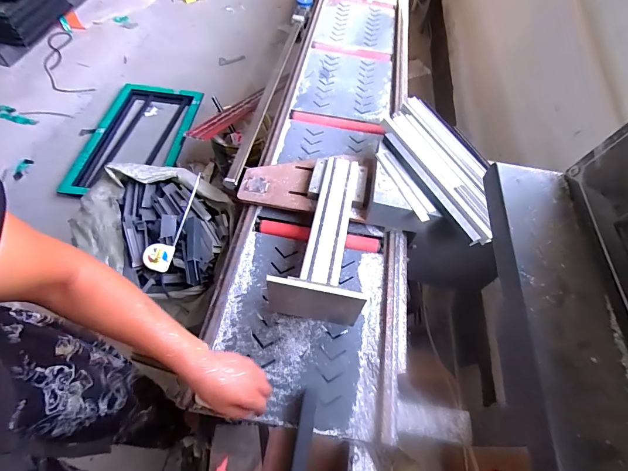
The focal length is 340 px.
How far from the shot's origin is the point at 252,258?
2.631 ft

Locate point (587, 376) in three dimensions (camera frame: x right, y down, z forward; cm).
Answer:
(18.2, 9.4, 22.4)

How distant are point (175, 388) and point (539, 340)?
4.352 feet

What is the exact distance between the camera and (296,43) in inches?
57.05

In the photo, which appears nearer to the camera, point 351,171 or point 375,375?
point 375,375

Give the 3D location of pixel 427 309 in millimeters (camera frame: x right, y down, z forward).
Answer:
(500, 323, 1473)

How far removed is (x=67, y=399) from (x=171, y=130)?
181.9cm

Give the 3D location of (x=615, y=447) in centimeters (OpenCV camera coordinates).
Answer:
(18.1, 12.7, 20.1)

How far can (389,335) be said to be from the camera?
0.704 meters

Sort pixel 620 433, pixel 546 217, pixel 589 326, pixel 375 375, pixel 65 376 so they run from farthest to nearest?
pixel 375 375
pixel 65 376
pixel 546 217
pixel 589 326
pixel 620 433

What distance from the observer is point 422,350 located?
1267 mm

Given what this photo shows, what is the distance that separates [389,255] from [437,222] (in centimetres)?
13.8

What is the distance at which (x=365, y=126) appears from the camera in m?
1.089

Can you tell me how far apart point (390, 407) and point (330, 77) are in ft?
3.595

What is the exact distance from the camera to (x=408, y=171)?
33.99 inches

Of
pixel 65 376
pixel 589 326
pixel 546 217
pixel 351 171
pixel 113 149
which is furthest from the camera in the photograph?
pixel 113 149

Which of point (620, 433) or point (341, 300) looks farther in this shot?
point (341, 300)

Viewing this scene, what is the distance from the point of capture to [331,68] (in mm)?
1267

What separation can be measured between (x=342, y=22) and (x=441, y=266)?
116.6 centimetres

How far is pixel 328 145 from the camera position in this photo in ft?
3.406

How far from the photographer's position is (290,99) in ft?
3.742

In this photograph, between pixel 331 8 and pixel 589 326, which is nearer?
pixel 589 326

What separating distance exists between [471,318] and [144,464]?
1294 mm
